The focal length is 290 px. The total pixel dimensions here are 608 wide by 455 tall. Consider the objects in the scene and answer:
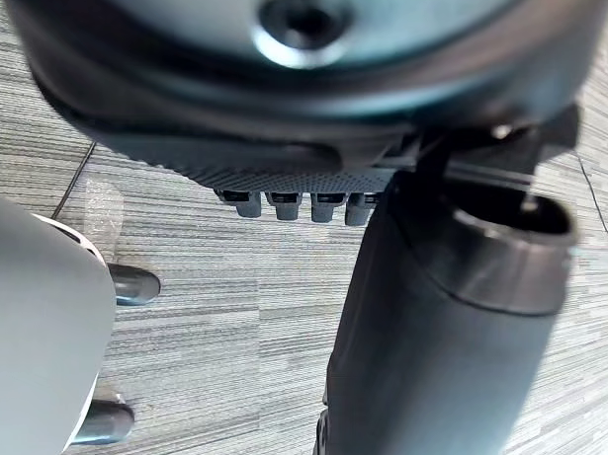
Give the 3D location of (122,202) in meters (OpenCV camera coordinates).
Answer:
(-0.318, -0.042, 0.530)

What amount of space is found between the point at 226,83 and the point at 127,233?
1.866 feet

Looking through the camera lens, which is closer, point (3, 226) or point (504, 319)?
point (504, 319)

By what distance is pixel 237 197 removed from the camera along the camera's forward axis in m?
0.120

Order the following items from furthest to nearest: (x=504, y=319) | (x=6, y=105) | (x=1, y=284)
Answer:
(x=6, y=105) > (x=1, y=284) > (x=504, y=319)

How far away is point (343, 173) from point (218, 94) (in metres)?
0.030

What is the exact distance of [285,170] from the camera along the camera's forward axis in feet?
0.223

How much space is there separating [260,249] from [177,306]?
0.193 m

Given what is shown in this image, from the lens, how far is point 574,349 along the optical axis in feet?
4.010

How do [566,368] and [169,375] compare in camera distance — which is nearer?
[169,375]

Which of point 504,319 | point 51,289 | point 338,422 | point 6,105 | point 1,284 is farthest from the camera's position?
point 6,105

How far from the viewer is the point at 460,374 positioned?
0.044 meters

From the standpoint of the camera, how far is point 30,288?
5.16 inches

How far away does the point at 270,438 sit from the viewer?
0.611 m

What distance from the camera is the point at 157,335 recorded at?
53.4 centimetres

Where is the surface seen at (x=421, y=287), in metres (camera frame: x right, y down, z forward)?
(0.018, 0.010, 0.045)

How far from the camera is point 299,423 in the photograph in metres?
0.641

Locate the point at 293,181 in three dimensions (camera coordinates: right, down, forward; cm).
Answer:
(-0.3, -1.2, 7.8)

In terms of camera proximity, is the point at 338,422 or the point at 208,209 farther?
the point at 208,209

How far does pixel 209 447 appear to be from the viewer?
0.555 metres

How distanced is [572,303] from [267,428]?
4.612 ft

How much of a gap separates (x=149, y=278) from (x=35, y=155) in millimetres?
262

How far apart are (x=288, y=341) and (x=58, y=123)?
57.9 centimetres
